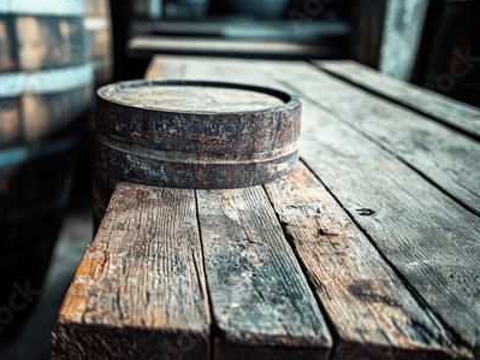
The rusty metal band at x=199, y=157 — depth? 119 centimetres.
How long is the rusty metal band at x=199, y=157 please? 30 centimetres end to end.
